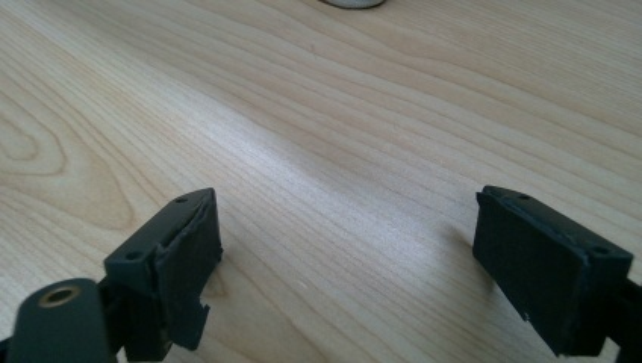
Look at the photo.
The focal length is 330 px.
[request] Report the depth value at the spot at pixel (507, 288).
[reply] Maybe 7.8 cm.
[request] What's the z-distance of the spot at pixel (270, 79) from the camera?
[reply] That's 14.0 cm.
[request] Let me know the depth of the spot at pixel (420, 117).
[reply] The camera is 13.0 cm from the spot at pixel (420, 117).
[request] Depth reading at the spot at pixel (624, 176)?
[reply] Close to 11.8 cm.
[request] At what distance from the camera does the spot at pixel (332, 191) appear?
[reply] That's 11.5 cm.
